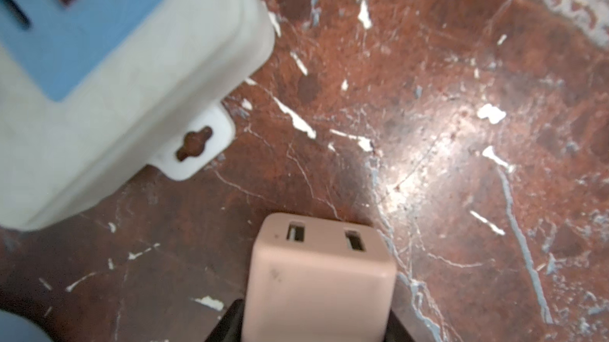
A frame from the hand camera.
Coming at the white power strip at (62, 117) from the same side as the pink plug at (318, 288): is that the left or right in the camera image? right
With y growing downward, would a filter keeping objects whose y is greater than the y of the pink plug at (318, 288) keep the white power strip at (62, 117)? no
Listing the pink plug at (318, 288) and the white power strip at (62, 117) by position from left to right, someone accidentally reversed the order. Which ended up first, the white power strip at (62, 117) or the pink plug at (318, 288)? the pink plug
